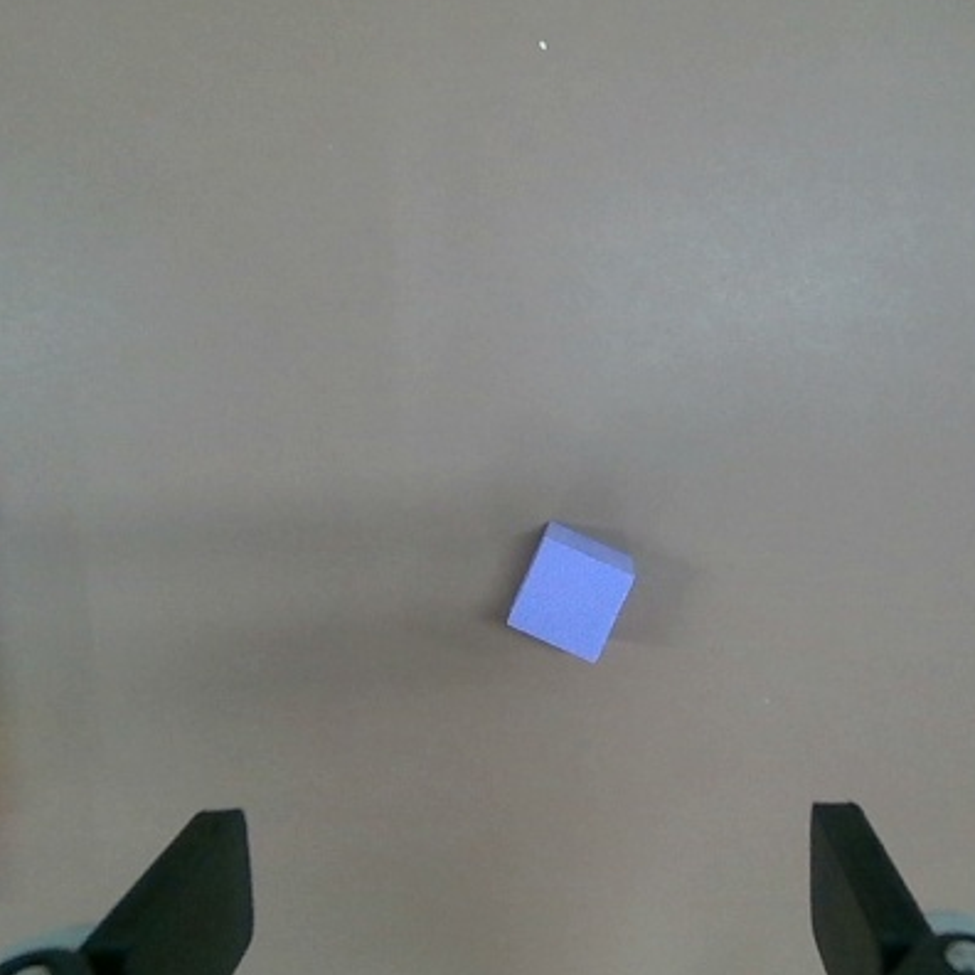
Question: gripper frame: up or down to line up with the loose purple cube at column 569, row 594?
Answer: down

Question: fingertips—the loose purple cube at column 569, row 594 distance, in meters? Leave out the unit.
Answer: 0.417

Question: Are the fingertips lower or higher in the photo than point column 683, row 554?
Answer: lower

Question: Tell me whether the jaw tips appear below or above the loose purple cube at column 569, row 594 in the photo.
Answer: below

